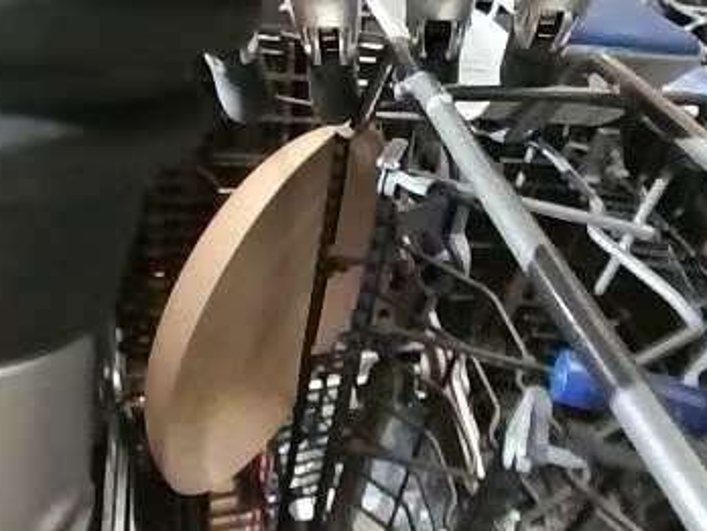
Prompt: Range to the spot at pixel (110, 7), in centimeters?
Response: 5.4

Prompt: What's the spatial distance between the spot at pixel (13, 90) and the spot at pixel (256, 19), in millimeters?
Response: 25

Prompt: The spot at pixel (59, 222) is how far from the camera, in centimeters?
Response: 6.4

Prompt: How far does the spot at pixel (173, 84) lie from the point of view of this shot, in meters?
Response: 0.064

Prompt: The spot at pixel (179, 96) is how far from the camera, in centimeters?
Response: 6.5

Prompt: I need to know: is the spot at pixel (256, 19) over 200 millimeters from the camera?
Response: No.

